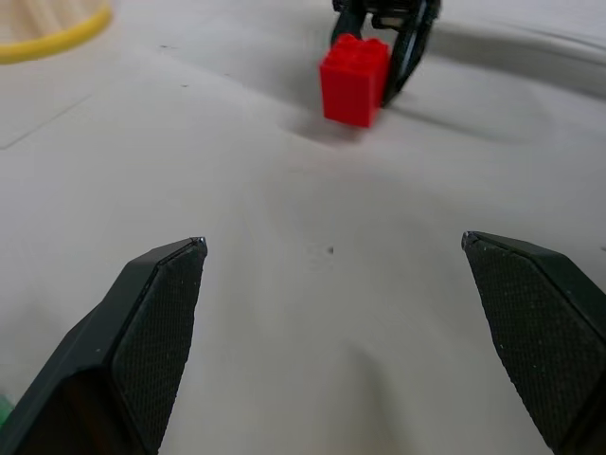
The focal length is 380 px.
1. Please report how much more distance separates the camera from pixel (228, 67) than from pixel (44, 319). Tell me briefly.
Just about 135 millimetres.
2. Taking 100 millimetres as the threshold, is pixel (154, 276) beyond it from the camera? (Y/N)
N
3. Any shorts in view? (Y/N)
N
